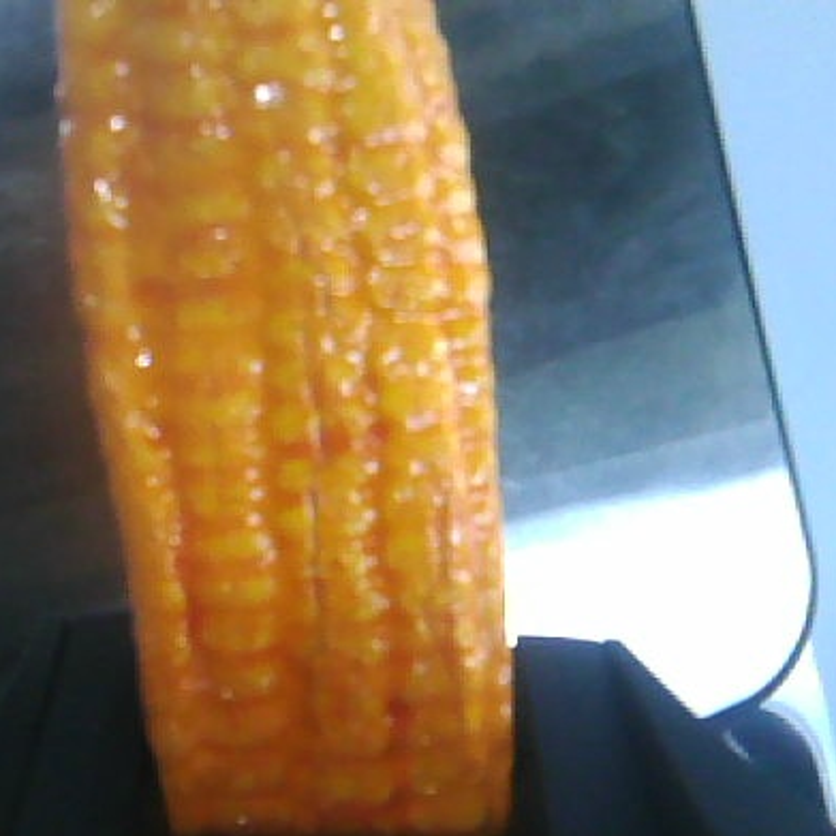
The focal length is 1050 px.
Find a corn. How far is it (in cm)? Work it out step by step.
Position in the image: (279, 251)
Edges: (102, 434), (493, 413)
Size in the image = sqrt((493 - 102)**2 + (434 - 413)**2) = 392 px
Real size ~ 3.4 cm
Distance = focal length * real size / size in the image = 1050 * 3.4 / 392 = 9.1 cm
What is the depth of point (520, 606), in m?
0.165
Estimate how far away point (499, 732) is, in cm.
9.4
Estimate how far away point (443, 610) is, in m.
0.091
